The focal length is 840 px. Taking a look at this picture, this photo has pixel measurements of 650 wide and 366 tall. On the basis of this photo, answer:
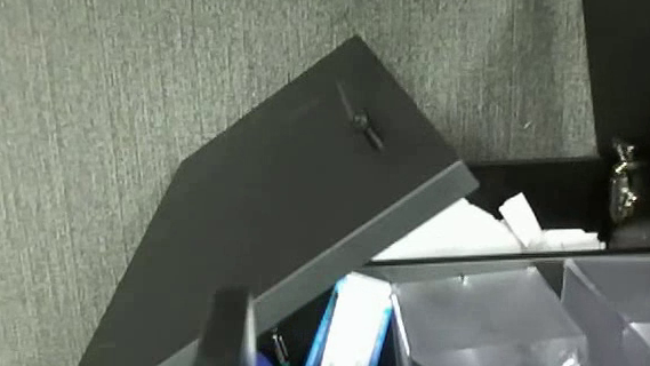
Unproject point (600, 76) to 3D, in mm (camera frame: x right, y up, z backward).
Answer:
(371, 143, -1135)

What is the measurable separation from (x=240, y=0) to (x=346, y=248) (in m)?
0.823

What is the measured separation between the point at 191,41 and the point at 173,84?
6.9 centimetres

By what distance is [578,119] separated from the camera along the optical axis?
1.287 metres

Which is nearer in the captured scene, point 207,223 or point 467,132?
point 207,223

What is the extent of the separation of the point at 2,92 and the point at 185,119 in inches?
10.70

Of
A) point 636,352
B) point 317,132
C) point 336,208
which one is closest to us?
point 336,208

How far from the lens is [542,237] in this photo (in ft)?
3.691

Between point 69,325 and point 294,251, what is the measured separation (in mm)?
947

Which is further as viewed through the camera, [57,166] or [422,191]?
[57,166]

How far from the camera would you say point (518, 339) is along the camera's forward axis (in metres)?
0.695

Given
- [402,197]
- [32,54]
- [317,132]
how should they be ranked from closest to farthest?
[402,197]
[317,132]
[32,54]

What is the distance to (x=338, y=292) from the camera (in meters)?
0.801

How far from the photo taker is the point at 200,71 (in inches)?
49.82

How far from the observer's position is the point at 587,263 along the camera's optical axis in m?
0.831

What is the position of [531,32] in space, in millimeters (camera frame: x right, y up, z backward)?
(308, 223, -1260)

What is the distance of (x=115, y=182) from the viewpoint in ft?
4.277

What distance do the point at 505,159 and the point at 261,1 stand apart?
0.443 metres

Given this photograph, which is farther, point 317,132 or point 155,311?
point 317,132

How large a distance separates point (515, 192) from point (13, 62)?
757mm

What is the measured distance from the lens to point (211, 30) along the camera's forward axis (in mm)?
1251

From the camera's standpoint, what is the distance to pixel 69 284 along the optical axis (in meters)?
1.343

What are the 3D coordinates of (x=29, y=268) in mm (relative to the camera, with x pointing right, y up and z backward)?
(-471, -136, -1334)
